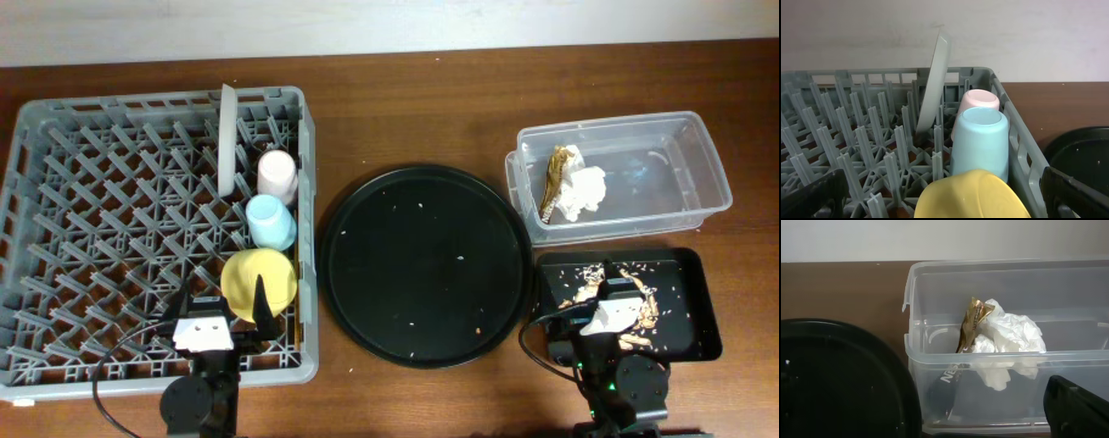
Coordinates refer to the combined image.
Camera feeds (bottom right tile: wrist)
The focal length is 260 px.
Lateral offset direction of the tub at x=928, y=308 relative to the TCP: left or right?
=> right
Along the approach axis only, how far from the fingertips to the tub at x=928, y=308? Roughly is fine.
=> 0.26 metres
